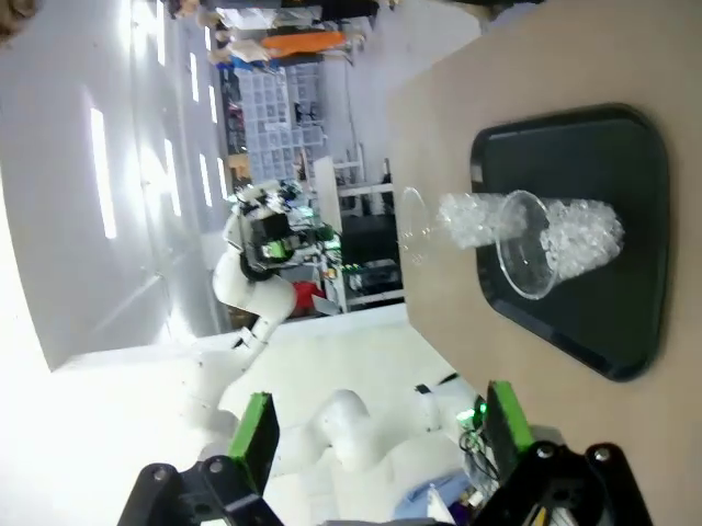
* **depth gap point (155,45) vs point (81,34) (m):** 1.48
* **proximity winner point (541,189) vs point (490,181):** point (541,189)
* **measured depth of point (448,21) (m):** 2.50
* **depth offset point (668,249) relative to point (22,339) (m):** -1.03
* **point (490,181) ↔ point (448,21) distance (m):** 2.64
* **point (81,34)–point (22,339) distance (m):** 2.37
